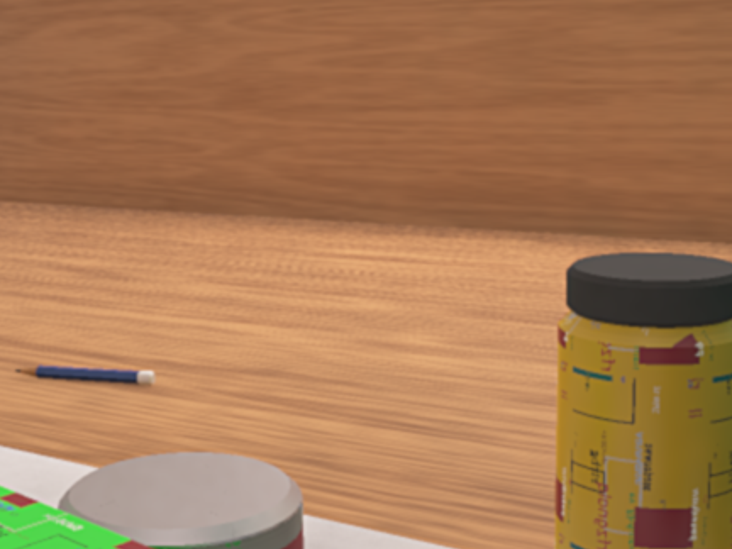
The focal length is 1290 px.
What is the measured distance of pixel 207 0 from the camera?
1349 mm

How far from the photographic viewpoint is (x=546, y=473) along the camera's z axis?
566mm

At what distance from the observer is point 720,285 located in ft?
1.336

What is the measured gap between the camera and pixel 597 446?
0.418 meters

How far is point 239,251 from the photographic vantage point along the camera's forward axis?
114.7 centimetres
